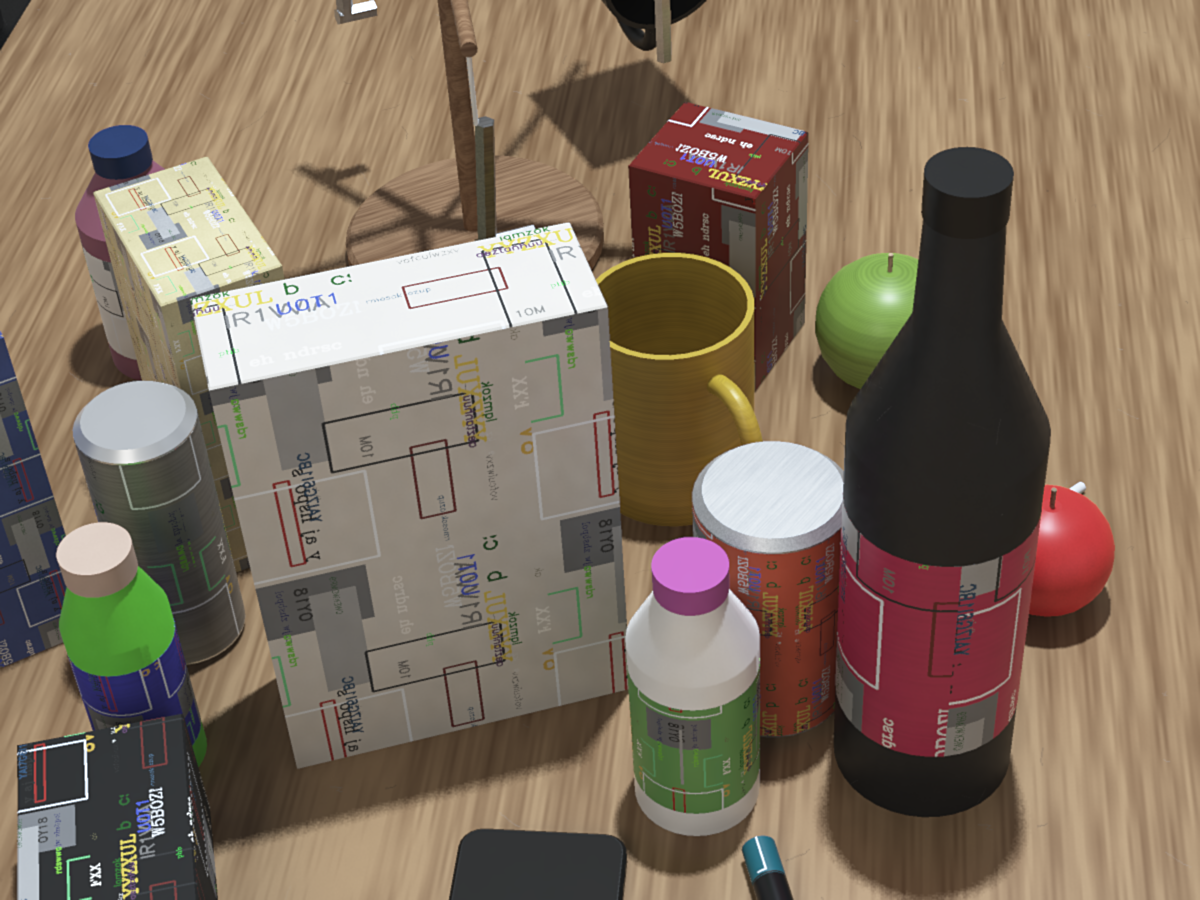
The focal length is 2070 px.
Where along the depth axis is the mug near (x=681, y=390), counting from the camera, in cm? 95.1 centimetres
What's the camera's distance to the box near (x=426, y=487), in cm? 82.1 centimetres
Please report the distance between the lens and the point at (x=770, y=209). (in cm) 102.0 centimetres
